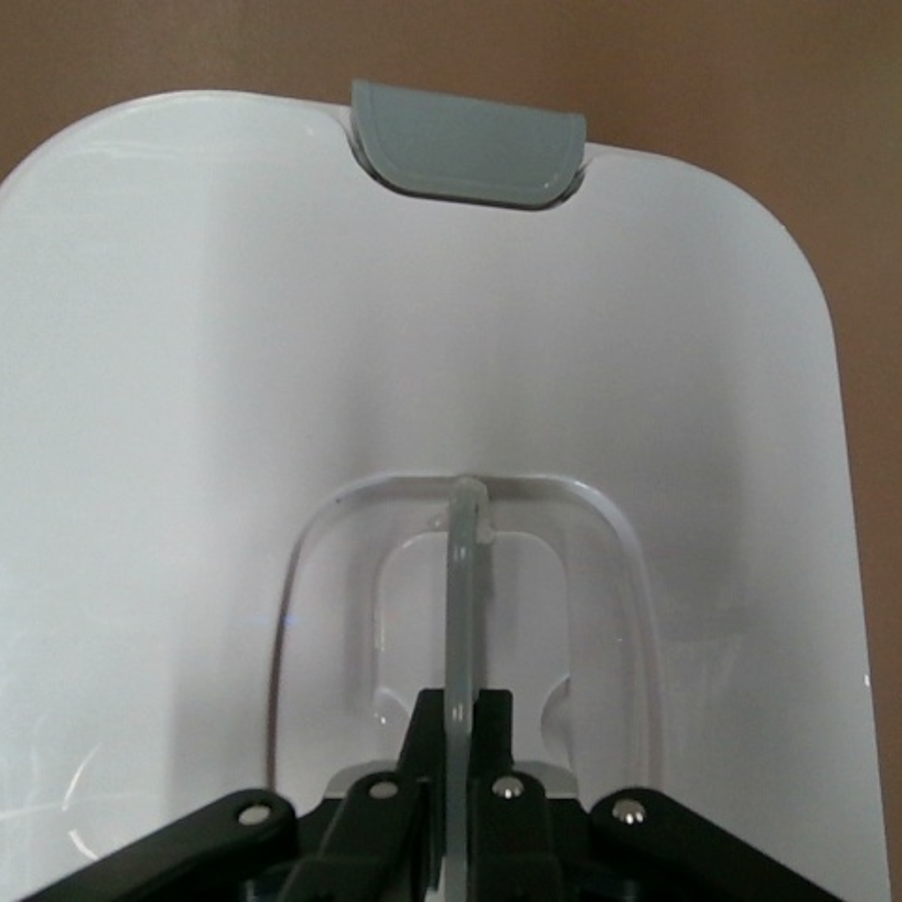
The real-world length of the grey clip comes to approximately 66 millimeters.
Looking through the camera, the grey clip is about 213 millimeters away.
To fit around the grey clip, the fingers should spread 30 millimeters.
